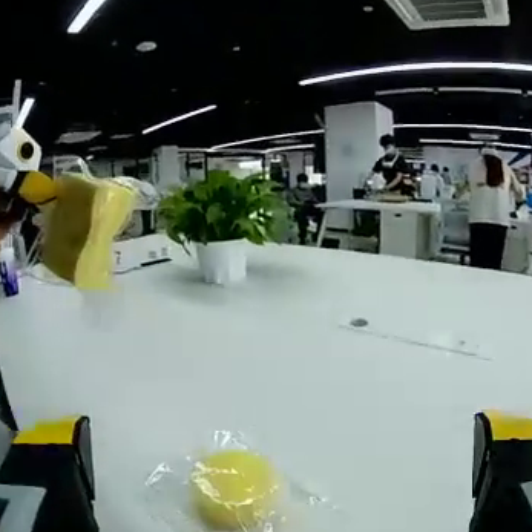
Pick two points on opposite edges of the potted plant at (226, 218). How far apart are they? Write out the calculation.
True size ≈ 27.3 cm
Endpoints: (195, 245), (271, 182)
Apparent size = sqrt((271 - 195)^2 + (245 - 182)^2) = 99 px
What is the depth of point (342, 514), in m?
0.235
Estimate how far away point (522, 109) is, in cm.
387.6
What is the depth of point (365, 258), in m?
1.149
